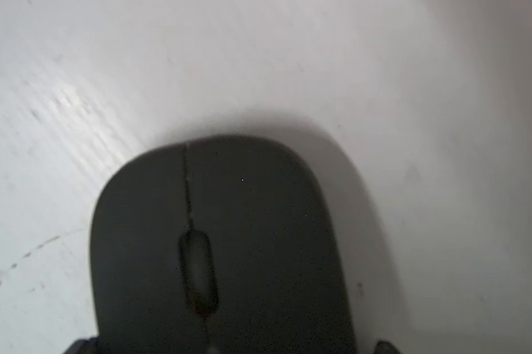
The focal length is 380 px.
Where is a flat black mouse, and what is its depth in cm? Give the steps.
Position in the image: (224, 278)
Edges: (96, 341), (348, 301)
Size in pixels = √((348 − 96)² + (341 − 301)²) = 255 px
True size ≈ 5.9 cm
Depth = focal length × true size ÷ size in pixels = 380 × 5.9 ÷ 255 = 8.8 cm
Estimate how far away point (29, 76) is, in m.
0.099
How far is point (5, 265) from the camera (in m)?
0.110
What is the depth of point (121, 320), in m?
0.088
